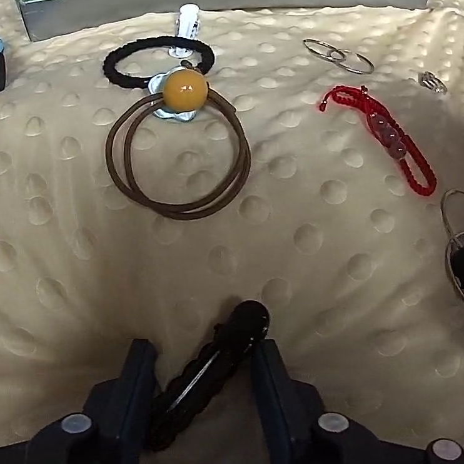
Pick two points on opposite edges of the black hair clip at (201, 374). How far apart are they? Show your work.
Actual size ≈ 1.2 cm
Edge pixels: (187, 362), (220, 390)
Apparent size = sqrt((220 - 187)^2 + (390 - 362)^2) = 43 px
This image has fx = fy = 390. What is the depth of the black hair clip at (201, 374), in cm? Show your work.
Distance = focal length * actual size / apparent size = 390 * 1.2 / 43 = 10.9 cm
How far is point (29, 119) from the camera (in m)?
0.150
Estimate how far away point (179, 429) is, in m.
0.097
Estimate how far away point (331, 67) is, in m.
0.194
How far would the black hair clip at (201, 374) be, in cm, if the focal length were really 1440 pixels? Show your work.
Distance = focal length * actual size / apparent size = 1440 * 1.2 / 43 = 40.2 cm
